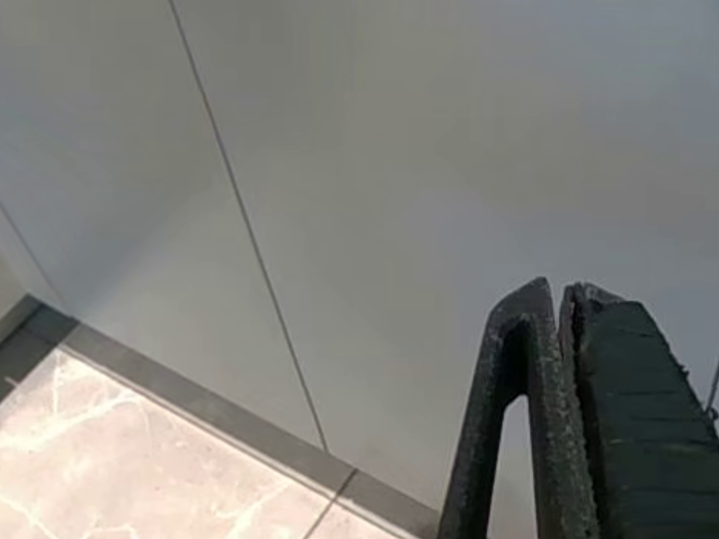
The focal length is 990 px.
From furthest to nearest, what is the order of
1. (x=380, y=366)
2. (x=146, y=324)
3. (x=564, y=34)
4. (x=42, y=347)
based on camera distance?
(x=42, y=347)
(x=146, y=324)
(x=380, y=366)
(x=564, y=34)

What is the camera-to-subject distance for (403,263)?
56.9cm

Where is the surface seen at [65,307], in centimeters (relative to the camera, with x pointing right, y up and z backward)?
(-27.5, -4.0, -98.5)

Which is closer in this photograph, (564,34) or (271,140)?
(564,34)

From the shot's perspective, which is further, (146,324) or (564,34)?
(146,324)

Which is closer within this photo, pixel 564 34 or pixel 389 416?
pixel 564 34

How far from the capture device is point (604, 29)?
0.365 meters

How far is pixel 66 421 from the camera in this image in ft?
3.454

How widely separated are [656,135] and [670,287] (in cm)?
9.0

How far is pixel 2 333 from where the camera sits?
3.428 feet

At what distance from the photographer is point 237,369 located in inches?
33.86

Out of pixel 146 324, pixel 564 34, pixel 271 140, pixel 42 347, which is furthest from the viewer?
pixel 42 347

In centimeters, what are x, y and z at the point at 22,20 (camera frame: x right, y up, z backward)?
(-19.2, 14.2, -61.8)

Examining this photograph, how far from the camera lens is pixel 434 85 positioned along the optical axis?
44.4cm

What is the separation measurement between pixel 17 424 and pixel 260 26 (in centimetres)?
70.0

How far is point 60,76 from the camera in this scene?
64.3cm

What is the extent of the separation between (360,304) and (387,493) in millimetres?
371

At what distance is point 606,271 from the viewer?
0.465 meters

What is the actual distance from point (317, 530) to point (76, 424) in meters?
0.280

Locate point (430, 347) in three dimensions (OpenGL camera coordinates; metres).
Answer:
(0.047, -0.051, -0.629)

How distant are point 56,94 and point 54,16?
80mm

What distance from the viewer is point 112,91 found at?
62.1cm
